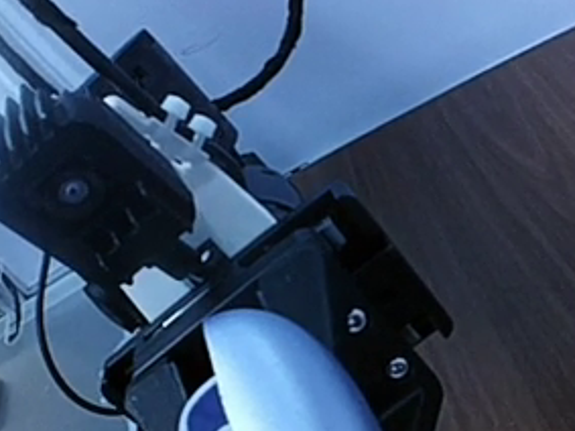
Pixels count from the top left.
**Question:** Where along the depth axis is pixel (462, 37), counting from the camera? (in inches) Number only.
**Answer:** 26.7

**Question:** From the camera, how far is pixel (336, 19)? (in inches) Number only.
**Answer:** 25.4

**Question:** Is pixel (409, 407) or is pixel (561, 324) the farther one from the camera?
**Answer:** pixel (561, 324)

**Question:** I want the one farther from the camera, pixel (571, 186) or pixel (246, 141).
**Answer:** pixel (246, 141)

**Question:** Work out how far pixel (486, 247) is from the camera's viewpoint. (in inches) Number only.
**Answer:** 19.6

**Question:** Give the 3D distance separating pixel (336, 19) and pixel (246, 141). (in inches) Number only.
**Answer:** 6.0

